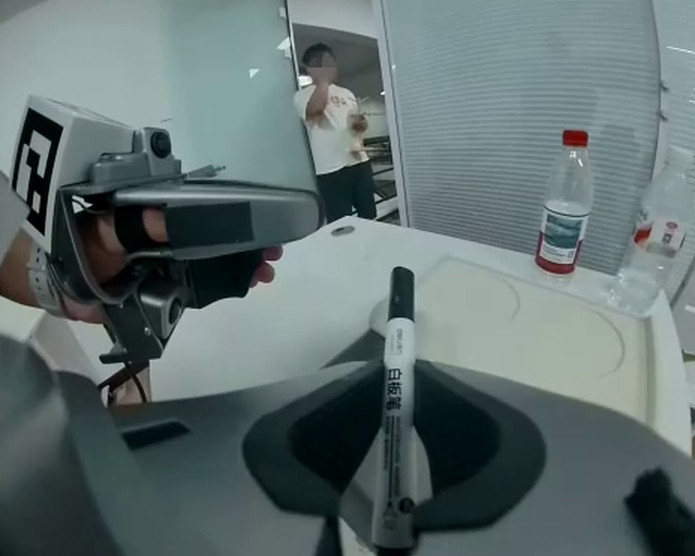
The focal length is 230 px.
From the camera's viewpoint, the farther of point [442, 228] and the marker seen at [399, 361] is point [442, 228].
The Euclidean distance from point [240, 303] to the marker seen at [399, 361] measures 40.6 cm.
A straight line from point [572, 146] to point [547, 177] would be 65.6 cm long.
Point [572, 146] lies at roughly 15.6 cm from the camera.
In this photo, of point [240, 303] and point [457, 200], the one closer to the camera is point [240, 303].
